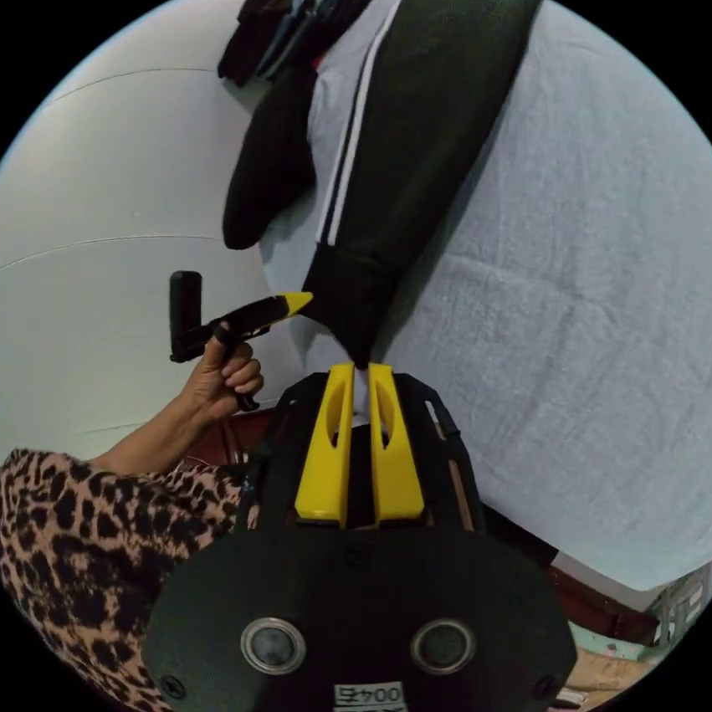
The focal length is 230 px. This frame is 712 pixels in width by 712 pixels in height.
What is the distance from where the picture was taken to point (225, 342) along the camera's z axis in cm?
20.6

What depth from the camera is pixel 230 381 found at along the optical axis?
227 millimetres

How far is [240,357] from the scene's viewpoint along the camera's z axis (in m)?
0.23

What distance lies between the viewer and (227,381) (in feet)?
0.75

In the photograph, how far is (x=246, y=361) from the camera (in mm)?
231
